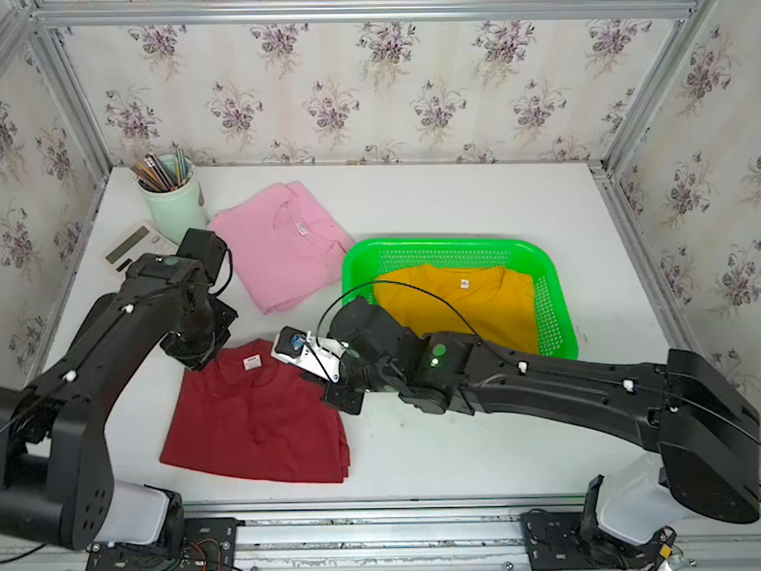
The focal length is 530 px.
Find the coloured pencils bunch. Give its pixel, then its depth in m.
(153, 175), 1.025 m
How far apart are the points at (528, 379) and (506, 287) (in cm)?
46.6
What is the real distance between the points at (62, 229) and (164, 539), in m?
0.692
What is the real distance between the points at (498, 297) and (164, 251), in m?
0.647
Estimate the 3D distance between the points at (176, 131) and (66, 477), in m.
0.888
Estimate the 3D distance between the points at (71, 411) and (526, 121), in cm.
106.6
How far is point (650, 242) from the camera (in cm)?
115.1
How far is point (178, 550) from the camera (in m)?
0.691
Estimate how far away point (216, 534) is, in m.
0.753
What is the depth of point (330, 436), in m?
0.780
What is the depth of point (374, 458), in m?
0.833
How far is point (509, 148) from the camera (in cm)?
124.8
